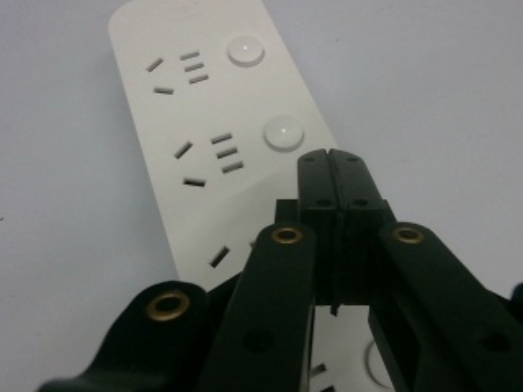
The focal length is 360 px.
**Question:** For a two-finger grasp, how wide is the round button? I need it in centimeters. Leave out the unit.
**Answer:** 1.4

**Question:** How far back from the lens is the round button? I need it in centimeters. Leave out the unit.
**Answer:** 12.9

